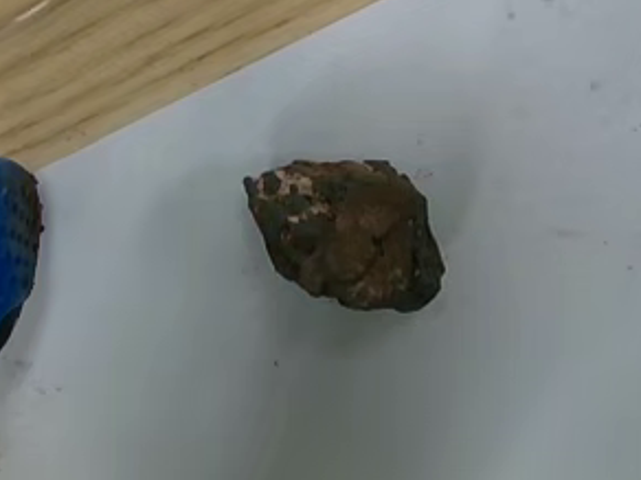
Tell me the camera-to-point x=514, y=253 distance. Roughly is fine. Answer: Around 127 mm.
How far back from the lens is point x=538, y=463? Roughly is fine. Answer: Around 140 mm.
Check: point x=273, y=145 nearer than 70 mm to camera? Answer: Nope.
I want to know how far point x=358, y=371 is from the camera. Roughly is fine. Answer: Around 133 mm.
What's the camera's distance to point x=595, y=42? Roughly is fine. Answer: Around 117 mm.
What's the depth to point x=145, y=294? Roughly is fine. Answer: Around 127 mm.
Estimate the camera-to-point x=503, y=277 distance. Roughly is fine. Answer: Around 128 mm.
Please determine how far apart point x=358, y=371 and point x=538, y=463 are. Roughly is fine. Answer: Around 34 mm.
